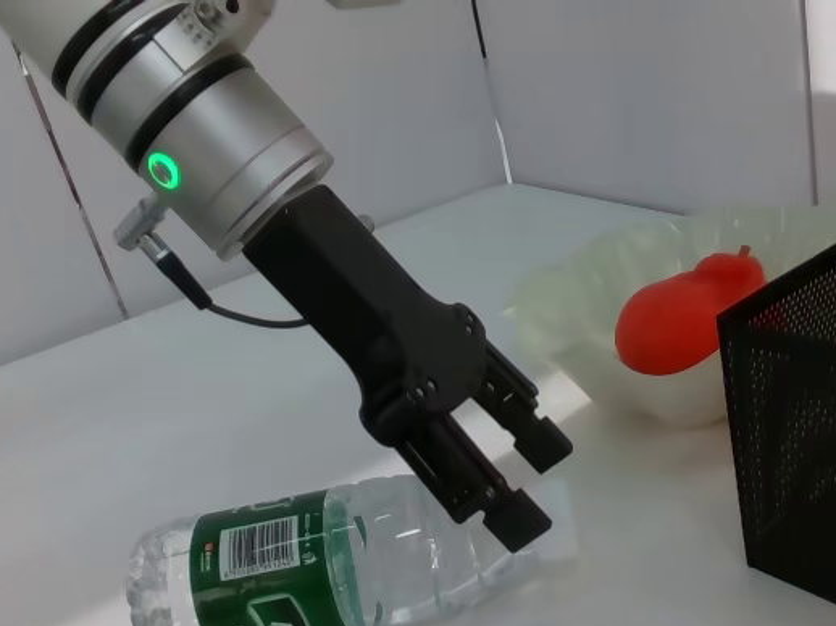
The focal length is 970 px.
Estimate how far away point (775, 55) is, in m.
0.64
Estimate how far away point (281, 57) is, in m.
0.85
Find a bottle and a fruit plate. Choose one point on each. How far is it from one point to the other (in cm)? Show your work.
Bottle: at (342, 563), depth ≈ 37.1 cm
Fruit plate: at (568, 305), depth ≈ 58.4 cm
Offset in the image plane ≈ 16.0 cm
Depth offset = 58.4 - 37.1 = 21.3 cm
Total distance = √(offset in the image plane² + depth offset²) = √(16.0² + 21.3²) = 26.6 cm
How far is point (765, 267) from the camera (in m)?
0.58
